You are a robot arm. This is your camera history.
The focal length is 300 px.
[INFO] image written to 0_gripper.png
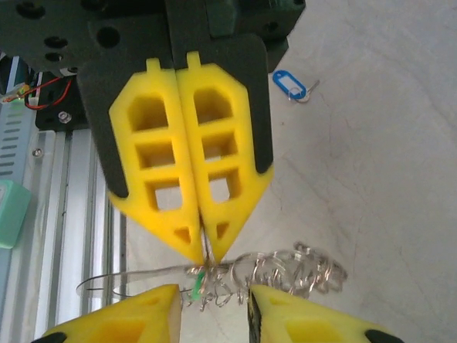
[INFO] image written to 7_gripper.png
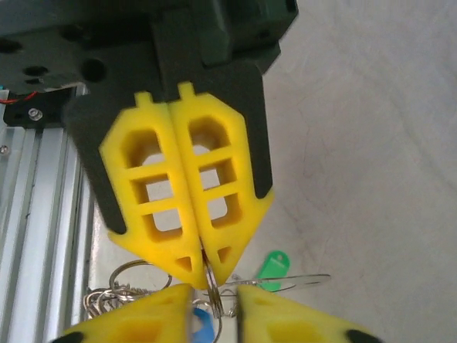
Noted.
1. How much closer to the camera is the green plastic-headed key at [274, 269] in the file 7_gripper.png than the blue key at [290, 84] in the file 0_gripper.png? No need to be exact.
78mm
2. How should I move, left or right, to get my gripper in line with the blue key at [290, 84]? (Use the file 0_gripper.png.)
right
